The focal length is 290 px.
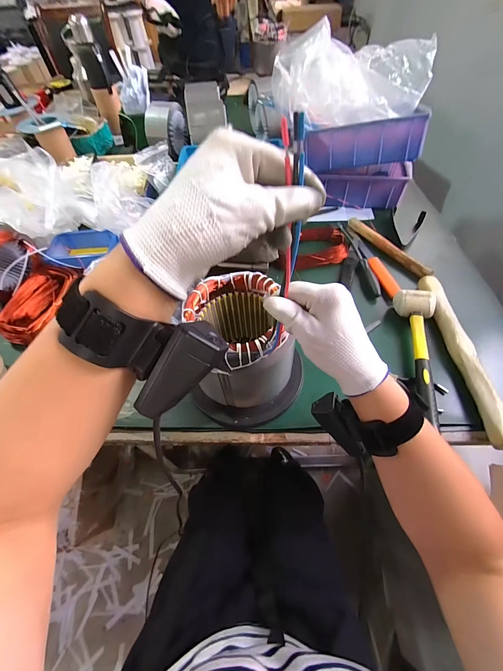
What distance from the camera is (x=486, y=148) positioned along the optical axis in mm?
1084

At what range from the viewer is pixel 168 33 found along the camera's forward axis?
128.3 centimetres

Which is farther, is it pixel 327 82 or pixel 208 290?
pixel 327 82

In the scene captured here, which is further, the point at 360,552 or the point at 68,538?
the point at 360,552

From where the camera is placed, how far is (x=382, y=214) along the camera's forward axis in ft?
2.501

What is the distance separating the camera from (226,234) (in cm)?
16.3

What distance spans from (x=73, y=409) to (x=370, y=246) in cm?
70.2

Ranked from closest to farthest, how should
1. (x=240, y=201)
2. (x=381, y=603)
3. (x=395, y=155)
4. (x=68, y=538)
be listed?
(x=240, y=201) < (x=395, y=155) < (x=68, y=538) < (x=381, y=603)

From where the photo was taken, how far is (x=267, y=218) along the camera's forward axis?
0.172 m

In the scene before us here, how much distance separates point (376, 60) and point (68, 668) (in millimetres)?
1923

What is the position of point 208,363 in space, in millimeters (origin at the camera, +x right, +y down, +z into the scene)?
(-26, 17, 178)

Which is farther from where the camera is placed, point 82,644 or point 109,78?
point 109,78

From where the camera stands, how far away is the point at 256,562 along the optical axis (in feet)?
1.904

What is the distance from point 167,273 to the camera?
16.5 centimetres

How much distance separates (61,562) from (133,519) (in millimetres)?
280

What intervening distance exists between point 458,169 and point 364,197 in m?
0.797

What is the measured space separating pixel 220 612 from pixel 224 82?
5.587 ft

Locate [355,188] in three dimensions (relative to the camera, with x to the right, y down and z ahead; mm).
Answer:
(268, -377, 749)

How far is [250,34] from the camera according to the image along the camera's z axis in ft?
4.312

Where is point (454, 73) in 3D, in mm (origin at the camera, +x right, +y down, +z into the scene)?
(798, -1033, 1147)

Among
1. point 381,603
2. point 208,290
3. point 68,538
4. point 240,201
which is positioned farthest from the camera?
point 381,603

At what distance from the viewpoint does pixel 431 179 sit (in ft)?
4.495

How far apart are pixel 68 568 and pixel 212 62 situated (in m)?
2.225
